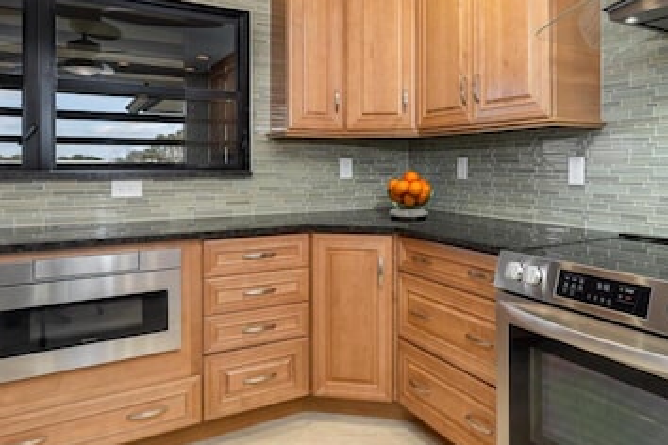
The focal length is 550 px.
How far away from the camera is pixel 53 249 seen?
230 cm

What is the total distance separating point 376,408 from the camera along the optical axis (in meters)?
2.78

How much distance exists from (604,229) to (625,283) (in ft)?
3.11

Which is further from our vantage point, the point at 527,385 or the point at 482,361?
the point at 482,361

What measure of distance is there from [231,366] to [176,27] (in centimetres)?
173

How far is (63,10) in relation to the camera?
2.78 metres

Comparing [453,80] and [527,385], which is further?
[453,80]

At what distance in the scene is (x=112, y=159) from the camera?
2921mm

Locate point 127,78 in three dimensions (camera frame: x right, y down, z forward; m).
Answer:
(-0.99, -0.72, 2.91)

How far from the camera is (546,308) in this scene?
1.53m

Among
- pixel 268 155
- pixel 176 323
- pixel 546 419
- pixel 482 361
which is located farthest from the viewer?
pixel 268 155

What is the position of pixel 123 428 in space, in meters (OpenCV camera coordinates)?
(-0.80, 0.81, 2.48)

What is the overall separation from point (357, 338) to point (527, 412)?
3.66ft

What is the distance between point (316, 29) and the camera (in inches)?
115

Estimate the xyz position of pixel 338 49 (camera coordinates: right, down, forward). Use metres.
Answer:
(0.03, -0.93, 2.96)

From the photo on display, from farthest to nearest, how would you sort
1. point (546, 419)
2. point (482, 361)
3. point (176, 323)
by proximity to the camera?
point (176, 323) > point (482, 361) > point (546, 419)

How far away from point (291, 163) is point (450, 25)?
4.00 ft

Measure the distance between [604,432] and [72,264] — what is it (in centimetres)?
196

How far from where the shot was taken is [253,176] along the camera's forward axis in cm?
317

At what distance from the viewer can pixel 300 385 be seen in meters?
2.77

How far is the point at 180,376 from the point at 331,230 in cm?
87

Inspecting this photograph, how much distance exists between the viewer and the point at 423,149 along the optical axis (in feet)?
11.0
